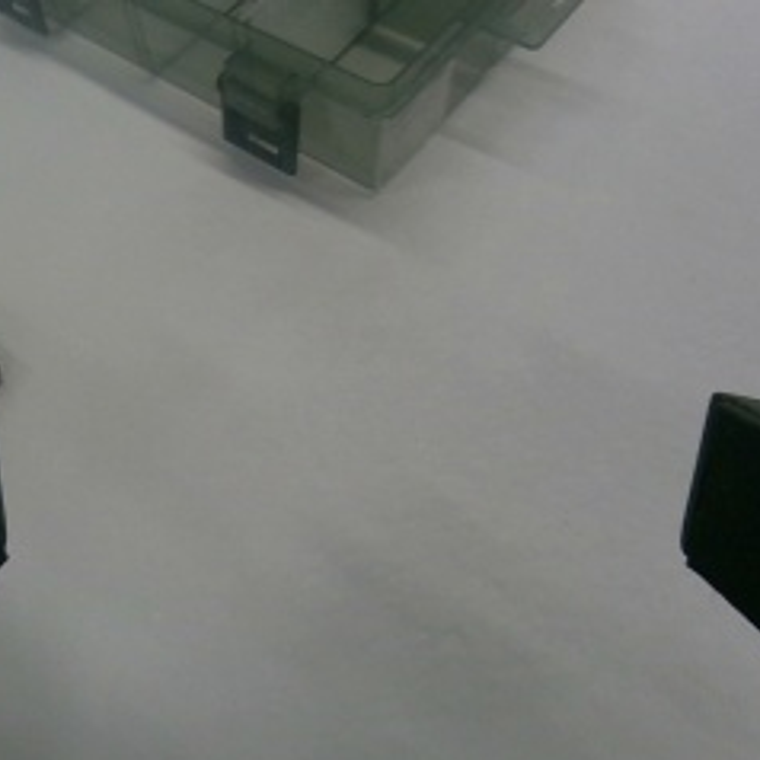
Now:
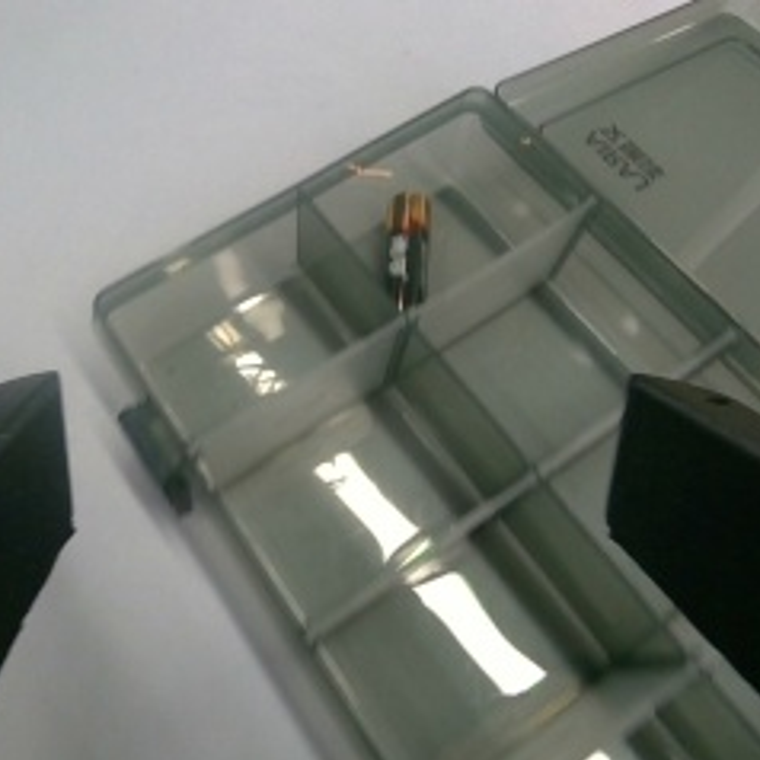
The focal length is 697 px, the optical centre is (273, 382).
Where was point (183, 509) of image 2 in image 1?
[42, 29]
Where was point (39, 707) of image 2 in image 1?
out of view
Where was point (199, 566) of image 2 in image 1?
[66, 67]
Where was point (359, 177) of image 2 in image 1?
out of view
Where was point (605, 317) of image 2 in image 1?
out of view
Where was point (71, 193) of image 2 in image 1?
out of view
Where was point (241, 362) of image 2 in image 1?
out of view
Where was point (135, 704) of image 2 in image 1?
[39, 143]
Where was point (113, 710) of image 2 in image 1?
[24, 152]
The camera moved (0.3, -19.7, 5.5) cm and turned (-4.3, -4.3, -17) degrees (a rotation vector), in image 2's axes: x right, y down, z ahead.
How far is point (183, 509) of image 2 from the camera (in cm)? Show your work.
Same point in image 1: (42, 29)
Lens distortion: small
With the camera's turn undone = (42, 29) rotated by (4.3, 4.3, 17) degrees = (212, -79)
Disparity in y = -79 - 509 = -588 px
Pixels from centre = -79 - 382 = -461 px
Depth = (focal length × move down - pixels from centre × move ahead) / disparity = (697 × (-19.7) - (-461) × 5.5) / (-588) = (-13730.9 - (-2535.5)) / (-588) = -11195.4 / (-588) = 19.0 cm
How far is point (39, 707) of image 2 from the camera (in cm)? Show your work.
Same point in image 1: out of view, so can't triangulate
Depth ≈ 17.7 cm
